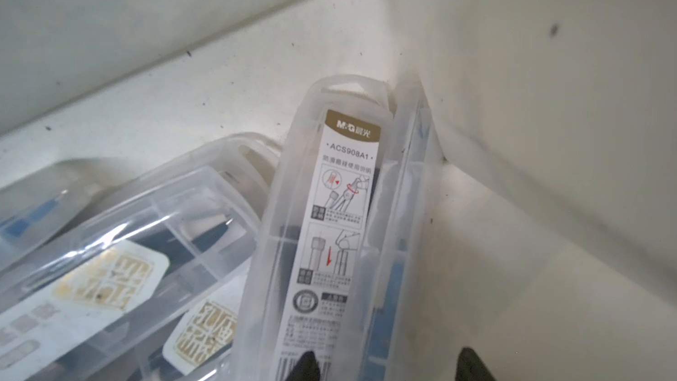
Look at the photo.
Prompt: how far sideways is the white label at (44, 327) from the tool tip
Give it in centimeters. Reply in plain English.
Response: The left/right gap between the gripper fingers and the white label at (44, 327) measures 11.5 cm to the left.

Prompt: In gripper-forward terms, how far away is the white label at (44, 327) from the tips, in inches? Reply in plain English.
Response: The along-axis distance from the fingertips to the white label at (44, 327) works out to 0.4 in.

